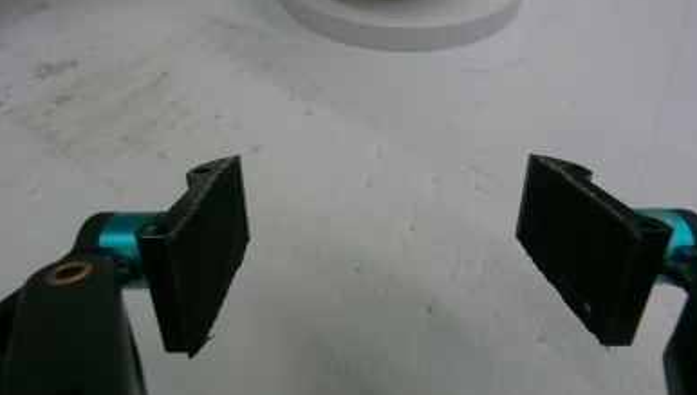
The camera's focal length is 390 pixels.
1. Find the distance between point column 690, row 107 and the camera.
Approx. 19.6cm.
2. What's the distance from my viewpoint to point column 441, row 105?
Approx. 19.7cm.
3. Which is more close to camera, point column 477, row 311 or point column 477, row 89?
Point column 477, row 311.
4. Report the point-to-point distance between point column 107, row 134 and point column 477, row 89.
Approx. 18.4cm.
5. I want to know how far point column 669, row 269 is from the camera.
Approx. 7.8cm.
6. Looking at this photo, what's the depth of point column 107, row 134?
Approx. 18.6cm.
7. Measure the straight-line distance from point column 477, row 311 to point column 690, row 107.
Approx. 16.6cm.
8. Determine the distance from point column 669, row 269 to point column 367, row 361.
Approx. 8.4cm.
